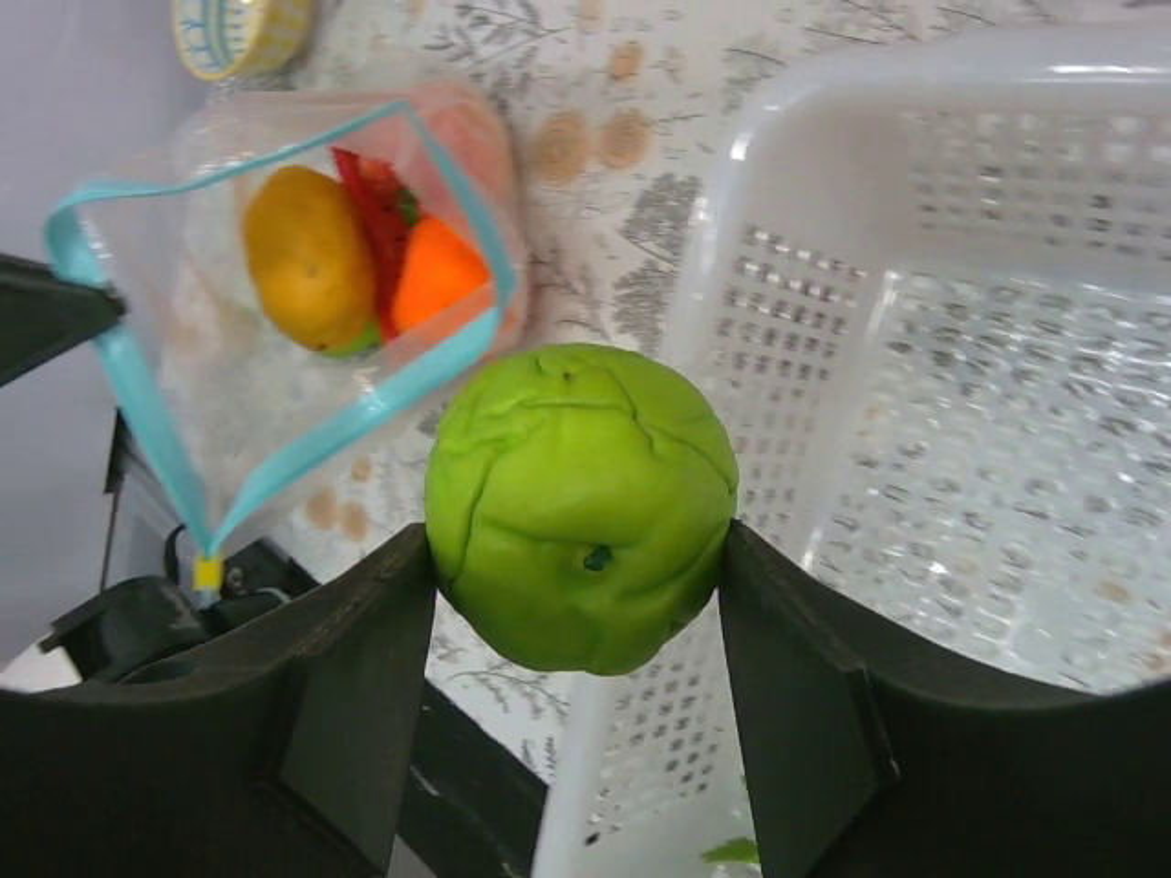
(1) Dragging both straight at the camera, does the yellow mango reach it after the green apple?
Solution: yes
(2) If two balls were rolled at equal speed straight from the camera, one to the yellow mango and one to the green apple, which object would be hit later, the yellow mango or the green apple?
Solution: the yellow mango
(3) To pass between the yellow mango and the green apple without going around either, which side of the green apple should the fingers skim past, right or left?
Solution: left
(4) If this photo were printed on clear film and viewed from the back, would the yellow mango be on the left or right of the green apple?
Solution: right
